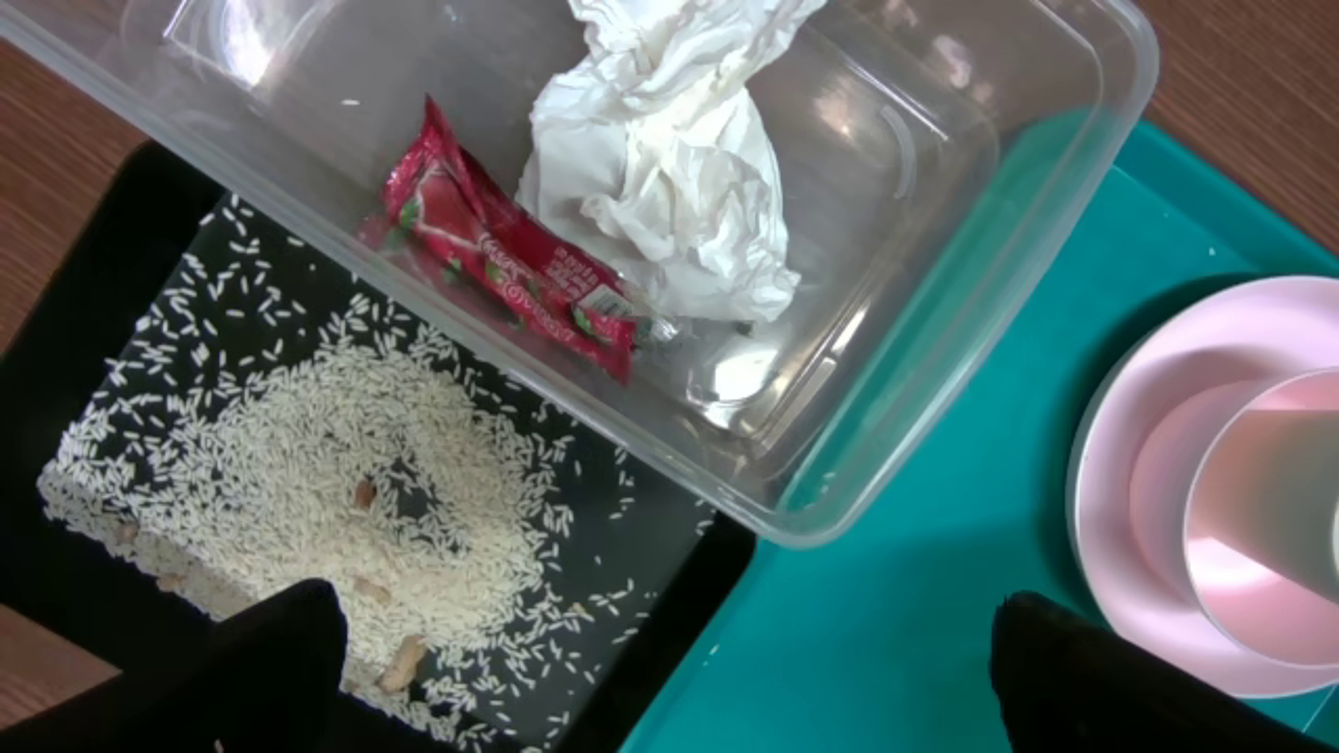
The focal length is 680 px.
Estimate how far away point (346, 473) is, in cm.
28.8
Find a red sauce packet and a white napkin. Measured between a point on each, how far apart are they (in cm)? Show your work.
Red sauce packet: at (513, 239), depth ≈ 25.9 cm
White napkin: at (660, 170), depth ≈ 25.3 cm
Difference in the image plane ≈ 6.1 cm
Depth difference = 25.9 - 25.3 = 0.6 cm
Straight-line distance = √(difference in the image plane² + depth difference²) = √(6.1² + 0.6²) = 6.1 cm
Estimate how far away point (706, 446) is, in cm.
28.6
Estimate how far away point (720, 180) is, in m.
0.246
